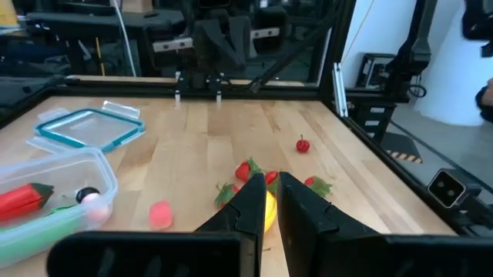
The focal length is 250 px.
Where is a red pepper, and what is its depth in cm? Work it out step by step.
Position in the image: (23, 201)
Edges: (20, 187), (30, 212)
Apparent size = √((30 − 20)² + (212 − 187)²) = 27 px
True size ≈ 3.2 cm
Distance = focal length × true size / apparent size = 250 × 3.2 / 27 = 29.6 cm
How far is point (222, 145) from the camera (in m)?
0.47
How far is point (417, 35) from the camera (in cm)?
65.5
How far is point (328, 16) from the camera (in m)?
0.62
